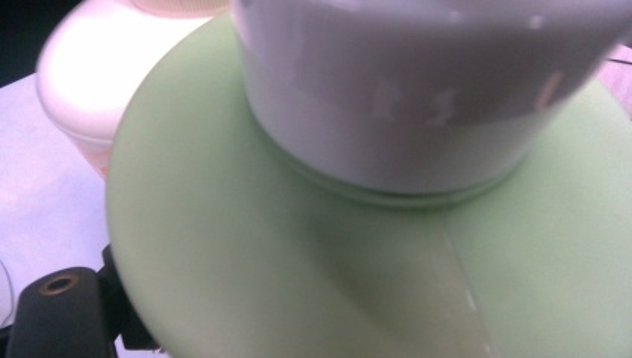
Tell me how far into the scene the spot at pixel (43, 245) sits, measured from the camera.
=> The camera sees the spot at pixel (43, 245) at a depth of 23.3 cm.
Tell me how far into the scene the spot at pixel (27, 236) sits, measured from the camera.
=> The camera sees the spot at pixel (27, 236) at a depth of 23.6 cm.
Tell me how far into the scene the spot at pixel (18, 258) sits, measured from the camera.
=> The camera sees the spot at pixel (18, 258) at a depth of 22.7 cm.
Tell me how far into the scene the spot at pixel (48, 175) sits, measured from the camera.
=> The camera sees the spot at pixel (48, 175) at a depth of 26.4 cm.
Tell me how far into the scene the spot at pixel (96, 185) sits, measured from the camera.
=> The camera sees the spot at pixel (96, 185) at a depth of 26.2 cm.
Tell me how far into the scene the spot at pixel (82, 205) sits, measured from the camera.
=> The camera sees the spot at pixel (82, 205) at a depth of 25.2 cm.
